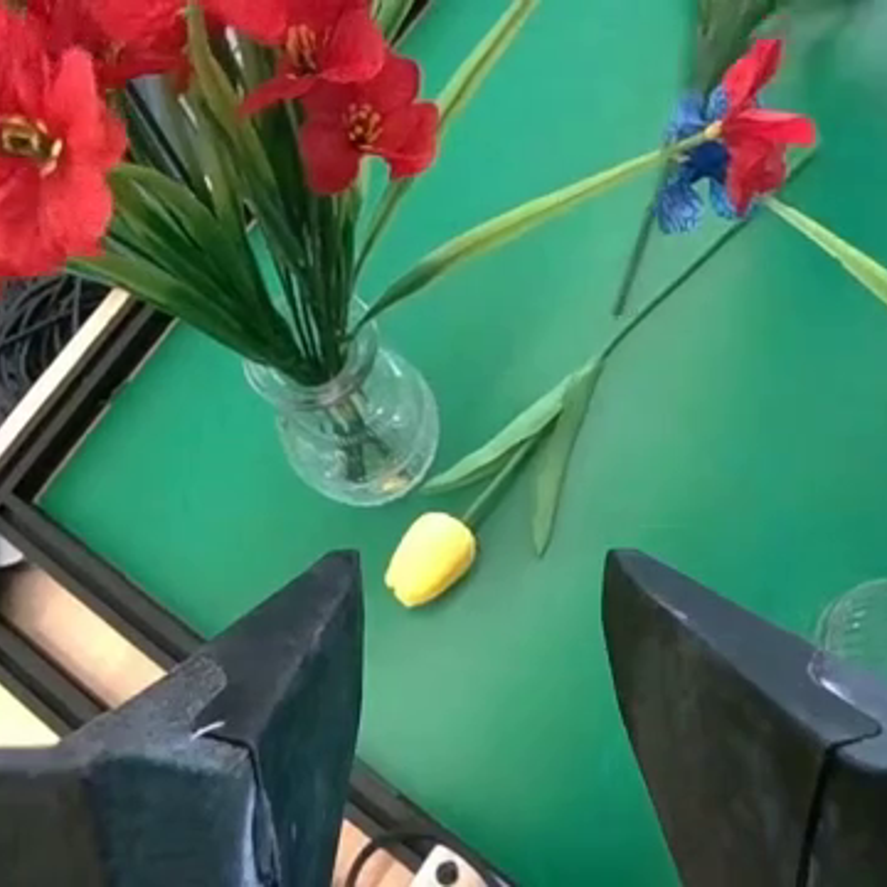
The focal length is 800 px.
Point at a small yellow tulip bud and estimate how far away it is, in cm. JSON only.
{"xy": [427, 560], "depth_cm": 36.1}
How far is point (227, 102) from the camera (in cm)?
16.5
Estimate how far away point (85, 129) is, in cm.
12.5
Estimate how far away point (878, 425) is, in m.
0.38
